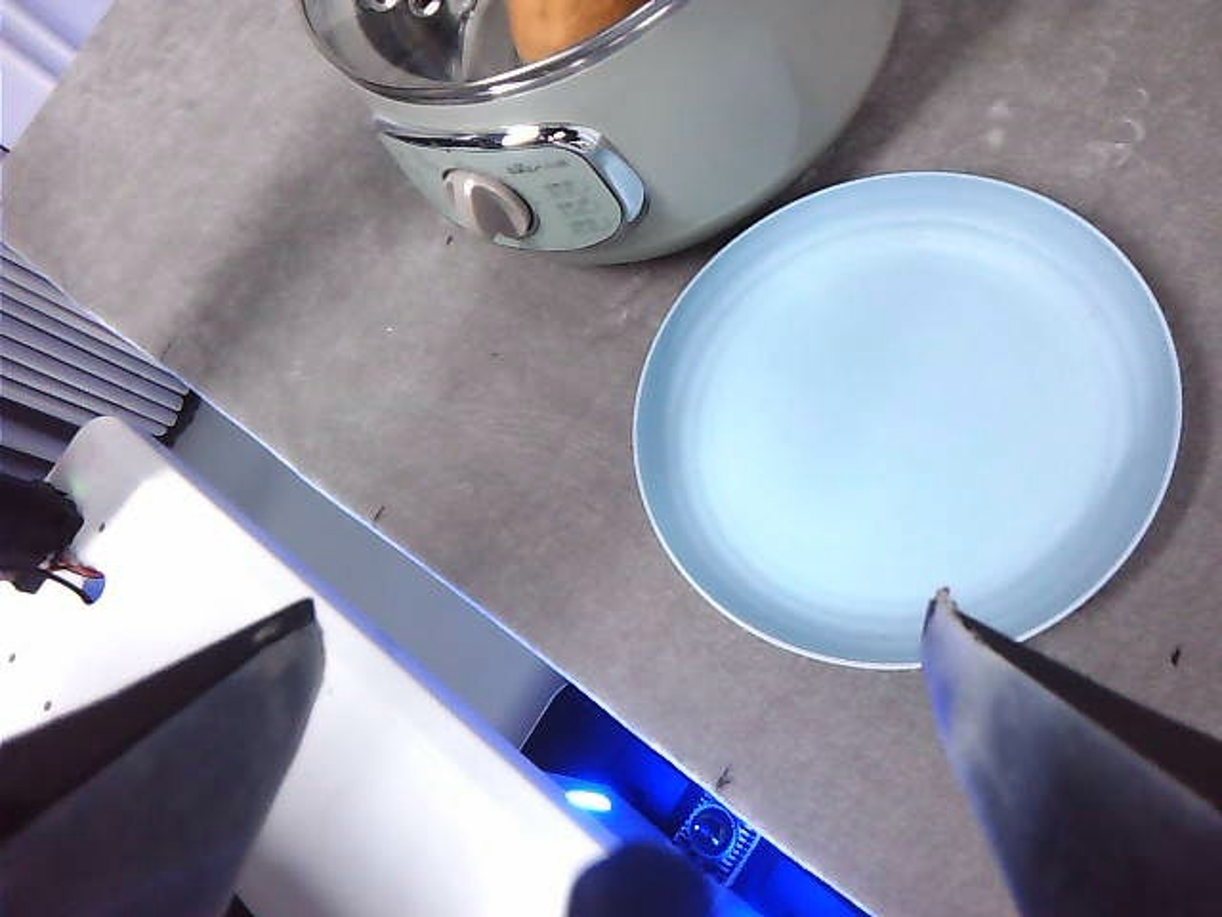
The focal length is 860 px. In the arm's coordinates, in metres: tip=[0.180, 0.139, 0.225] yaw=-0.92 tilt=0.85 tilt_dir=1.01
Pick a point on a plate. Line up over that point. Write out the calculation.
Plate: at (909, 392)
Going straight down, the gripper lands at: (832, 748)
Error right in the image ≈ 0.043 m
Error up in the image ≈ 0.133 m
Image right, in the arm's axes = (cos(yaw), sin(yaw)) = (cos(-0.92), sin(-0.92)) = (0.606, -0.796)
Image up, in the arm's axes = (-sin(yaw), cos(yaw)) = (0.796, 0.606)
Move = error right × image right + error up × image up = 0.043 × (0.606, -0.796) + 0.133 × (0.796, 0.606) = (0.132, 0.046) m
Target = tip + move = (0.180, 0.139) + (0.132, 0.046) = (0.312, 0.185) m
Length of the move = √(0.132² + 0.046²) = 0.140 m
Lined up to begin with (within 0.02 m)? 0.140 ≥ 0.02, so no
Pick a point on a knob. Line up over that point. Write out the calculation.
Knob: at (489, 209)
Going straight down, the gripper lands at: (832, 748)
Error right in the image ≈ -0.107 m
Error up in the image ≈ 0.202 m
Image right, in the arm's axes = (cos(yaw), sin(yaw)) = (cos(-0.92), sin(-0.92)) = (0.606, -0.796)
Image up, in the arm's axes = (-sin(yaw), cos(yaw)) = (0.796, 0.606)
Move = error right × image right + error up × image up = -0.107 × (0.606, -0.796) + 0.202 × (0.796, 0.606) = (0.096, 0.208) m
Target = tip + move = (0.180, 0.139) + (0.096, 0.208) = (0.276, 0.347) m
Length of the move = √(0.096² + 0.208²) = 0.229 m
Lined up to begin with (within 0.02 m)? 0.229 ≥ 0.02, so no
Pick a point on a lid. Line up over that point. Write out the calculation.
Lid: at (443, 52)
Going straight down, the gripper lands at: (832, 748)
Error right in the image ≈ -0.145 m
Error up in the image ≈ 0.310 m
Image right, in the arm's axes = (cos(yaw), sin(yaw)) = (cos(-0.92), sin(-0.92)) = (0.606, -0.796)
Image up, in the arm's axes = (-sin(yaw), cos(yaw)) = (0.796, 0.606)
Move = error right × image right + error up × image up = -0.145 × (0.606, -0.796) + 0.310 × (0.796, 0.606) = (0.159, 0.303) m
Target = tip + move = (0.180, 0.139) + (0.159, 0.303) = (0.339, 0.442) m
Length of the move = √(0.159² + 0.303²) = 0.342 m
Lined up to begin with (within 0.02 m)? 0.342 ≥ 0.02, so no
